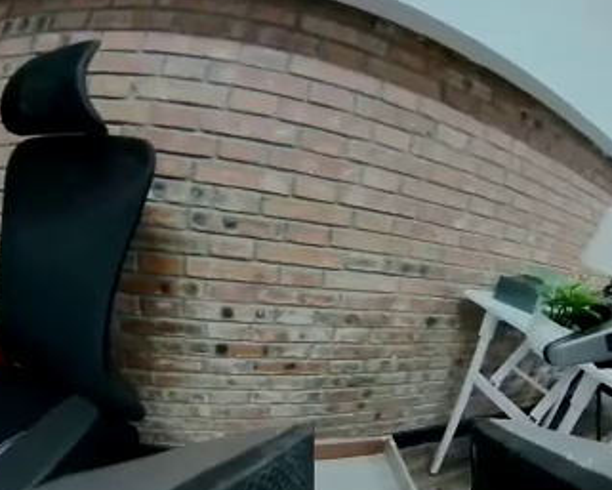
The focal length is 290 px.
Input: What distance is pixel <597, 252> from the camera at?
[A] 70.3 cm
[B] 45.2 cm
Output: B
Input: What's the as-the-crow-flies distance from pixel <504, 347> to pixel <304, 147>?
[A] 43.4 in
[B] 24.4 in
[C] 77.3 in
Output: A
